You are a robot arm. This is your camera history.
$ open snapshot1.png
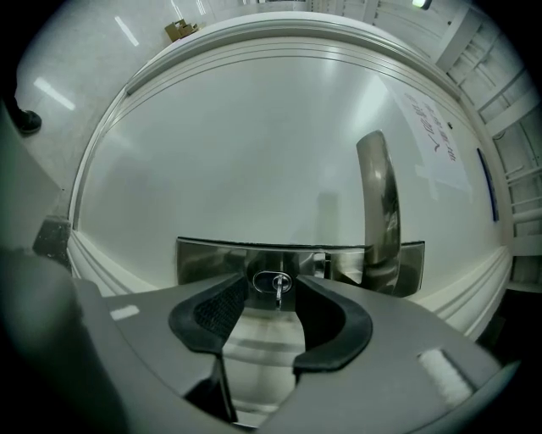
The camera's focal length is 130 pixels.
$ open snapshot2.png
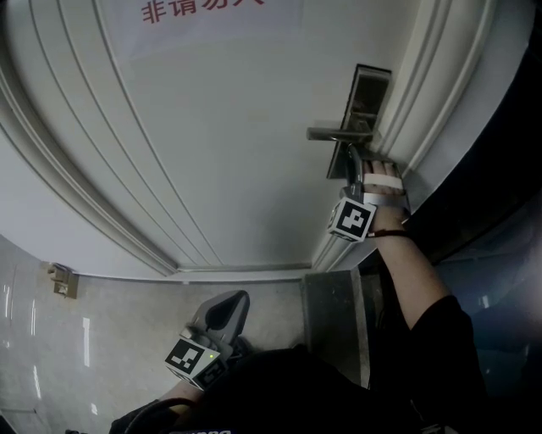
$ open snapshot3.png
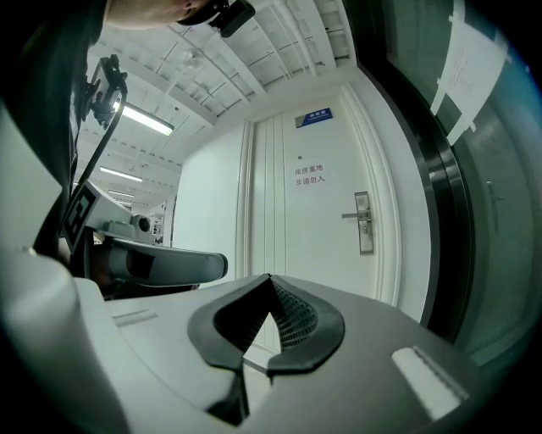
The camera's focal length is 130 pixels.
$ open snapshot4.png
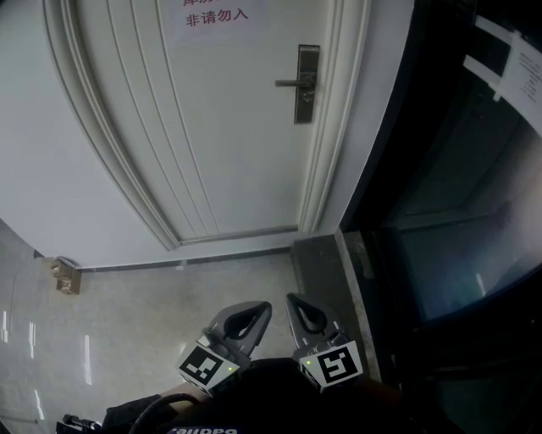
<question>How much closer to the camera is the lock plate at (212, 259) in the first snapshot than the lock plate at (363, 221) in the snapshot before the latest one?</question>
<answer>44.8 cm</answer>
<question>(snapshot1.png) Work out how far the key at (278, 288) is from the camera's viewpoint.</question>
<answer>About 11.3 cm</answer>
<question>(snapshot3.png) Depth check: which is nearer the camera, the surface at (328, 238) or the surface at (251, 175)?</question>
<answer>The surface at (328, 238)</answer>
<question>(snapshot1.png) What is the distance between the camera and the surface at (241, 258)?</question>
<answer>About 12.3 cm</answer>
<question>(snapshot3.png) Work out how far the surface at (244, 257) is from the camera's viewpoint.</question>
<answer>About 89.5 cm</answer>
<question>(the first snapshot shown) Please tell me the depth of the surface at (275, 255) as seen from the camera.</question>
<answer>About 12.1 cm</answer>
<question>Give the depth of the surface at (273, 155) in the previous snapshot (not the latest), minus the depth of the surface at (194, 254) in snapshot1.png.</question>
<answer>83.1 cm</answer>
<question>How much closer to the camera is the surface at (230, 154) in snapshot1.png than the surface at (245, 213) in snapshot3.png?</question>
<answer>81.2 cm</answer>
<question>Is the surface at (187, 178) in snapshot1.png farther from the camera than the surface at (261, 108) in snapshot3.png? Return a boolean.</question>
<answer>False</answer>
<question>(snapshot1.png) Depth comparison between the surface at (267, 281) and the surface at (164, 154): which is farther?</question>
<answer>The surface at (164, 154)</answer>
